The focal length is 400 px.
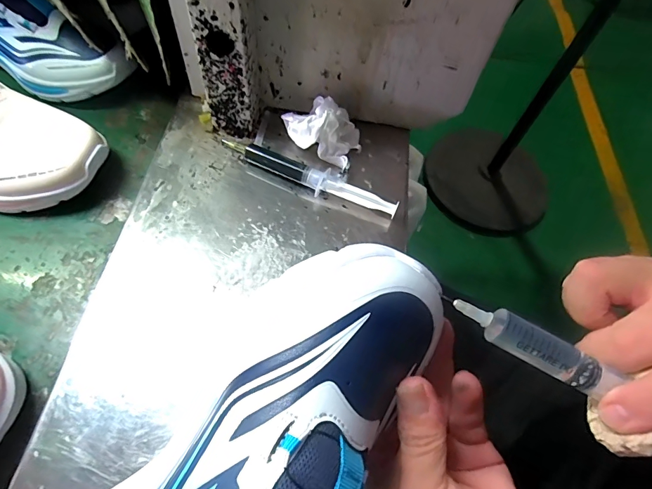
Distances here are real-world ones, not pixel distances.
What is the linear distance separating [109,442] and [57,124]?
0.264 meters

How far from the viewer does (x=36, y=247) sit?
1.138 feet

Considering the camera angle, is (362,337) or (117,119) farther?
(117,119)

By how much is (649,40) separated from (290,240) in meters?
1.455

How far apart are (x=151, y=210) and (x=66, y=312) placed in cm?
10.5

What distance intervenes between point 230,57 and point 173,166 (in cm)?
10.9

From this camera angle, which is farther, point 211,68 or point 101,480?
point 211,68

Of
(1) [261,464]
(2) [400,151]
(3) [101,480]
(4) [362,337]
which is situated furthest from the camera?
(2) [400,151]

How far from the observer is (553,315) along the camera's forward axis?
3.612 feet

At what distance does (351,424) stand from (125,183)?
13.02 inches

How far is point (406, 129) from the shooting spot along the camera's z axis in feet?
1.343

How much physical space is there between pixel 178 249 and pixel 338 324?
0.208 m

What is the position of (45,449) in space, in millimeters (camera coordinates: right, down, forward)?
(-175, 128, 250)

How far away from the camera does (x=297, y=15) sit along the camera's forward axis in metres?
0.319

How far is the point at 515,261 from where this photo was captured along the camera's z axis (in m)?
1.160

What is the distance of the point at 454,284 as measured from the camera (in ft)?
3.791

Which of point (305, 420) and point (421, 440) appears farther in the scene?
point (421, 440)

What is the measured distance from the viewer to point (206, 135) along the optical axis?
383 mm

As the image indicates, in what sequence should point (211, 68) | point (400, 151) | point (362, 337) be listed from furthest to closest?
point (400, 151)
point (211, 68)
point (362, 337)

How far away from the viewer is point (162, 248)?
0.327 metres

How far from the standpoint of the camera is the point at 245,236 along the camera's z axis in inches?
13.12

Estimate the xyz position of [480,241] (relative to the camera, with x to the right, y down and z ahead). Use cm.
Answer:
(46.1, -0.9, 119.0)

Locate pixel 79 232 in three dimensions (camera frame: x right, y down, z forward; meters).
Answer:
(-0.219, -0.011, 0.356)
